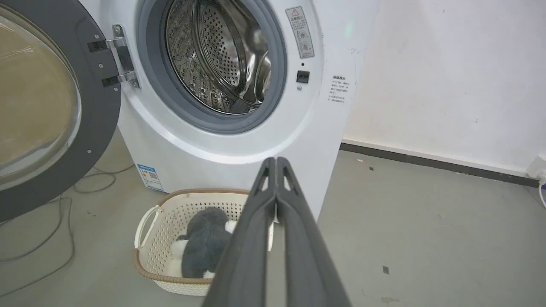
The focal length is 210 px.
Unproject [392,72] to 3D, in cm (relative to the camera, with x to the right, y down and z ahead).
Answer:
(45.1, -30.0, 77.0)

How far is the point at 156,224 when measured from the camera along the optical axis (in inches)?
20.51

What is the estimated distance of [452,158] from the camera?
0.897 meters

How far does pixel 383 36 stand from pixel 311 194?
2.018 feet

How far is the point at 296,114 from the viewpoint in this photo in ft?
1.455

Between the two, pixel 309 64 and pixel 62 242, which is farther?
pixel 62 242

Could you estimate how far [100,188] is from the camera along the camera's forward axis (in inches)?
30.83

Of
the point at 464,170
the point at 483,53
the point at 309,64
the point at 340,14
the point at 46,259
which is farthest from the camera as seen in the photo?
the point at 464,170

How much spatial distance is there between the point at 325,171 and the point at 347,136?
0.542 m

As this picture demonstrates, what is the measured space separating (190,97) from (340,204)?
624 mm

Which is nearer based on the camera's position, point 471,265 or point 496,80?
point 471,265

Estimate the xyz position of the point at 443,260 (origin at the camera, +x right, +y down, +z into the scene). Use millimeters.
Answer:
(524, 330, 611)

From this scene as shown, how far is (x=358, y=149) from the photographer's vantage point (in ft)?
3.254

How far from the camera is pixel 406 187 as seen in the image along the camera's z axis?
2.814 ft

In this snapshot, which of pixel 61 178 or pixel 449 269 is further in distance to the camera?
pixel 449 269

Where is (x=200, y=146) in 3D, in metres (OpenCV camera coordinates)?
(-0.198, -0.015, 0.575)

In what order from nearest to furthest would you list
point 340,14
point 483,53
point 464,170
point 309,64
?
point 340,14 < point 309,64 < point 483,53 < point 464,170

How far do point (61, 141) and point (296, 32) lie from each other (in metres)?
0.505

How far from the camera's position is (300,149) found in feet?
1.548

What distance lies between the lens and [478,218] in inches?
28.90

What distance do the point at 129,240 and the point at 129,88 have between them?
449 millimetres

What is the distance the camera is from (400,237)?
67.1 cm

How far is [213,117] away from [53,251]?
0.627m
